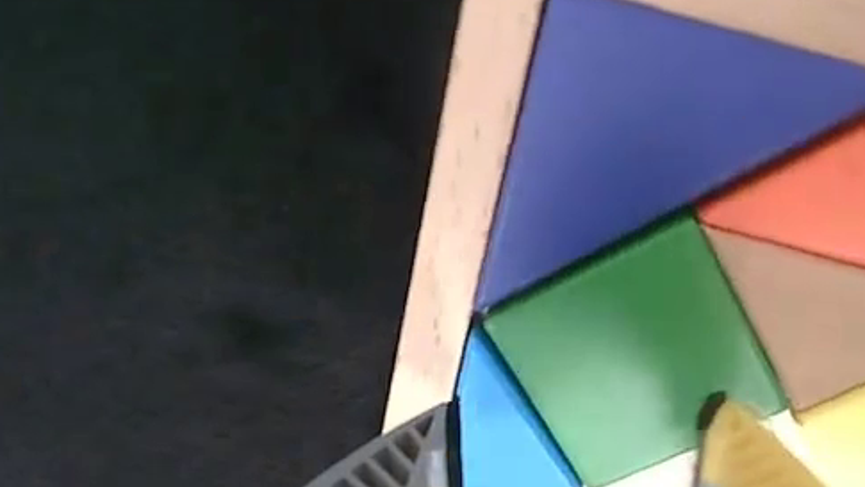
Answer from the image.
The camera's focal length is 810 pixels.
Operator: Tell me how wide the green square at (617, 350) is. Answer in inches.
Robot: Approximately 1.4 in
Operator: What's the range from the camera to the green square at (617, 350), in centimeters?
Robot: Approximately 12.6 cm
